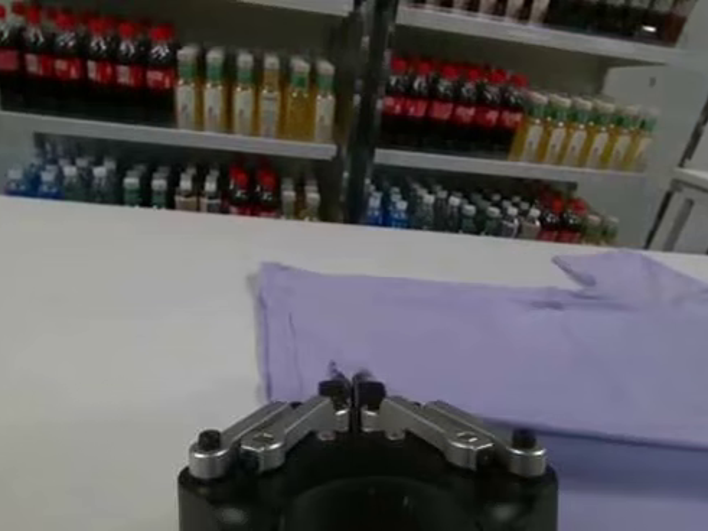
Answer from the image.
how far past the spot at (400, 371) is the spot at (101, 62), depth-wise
Approx. 0.80 m.
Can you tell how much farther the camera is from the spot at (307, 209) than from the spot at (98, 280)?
Approx. 1.02 m.
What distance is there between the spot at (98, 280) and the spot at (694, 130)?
Approx. 1.62 m.
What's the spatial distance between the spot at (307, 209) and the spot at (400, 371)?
Approx. 1.09 m.
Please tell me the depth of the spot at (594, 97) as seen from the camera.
Approx. 1.51 m.
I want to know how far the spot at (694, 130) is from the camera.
Approx. 1.42 m.
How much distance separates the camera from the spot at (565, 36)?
Approx. 1.33 m.
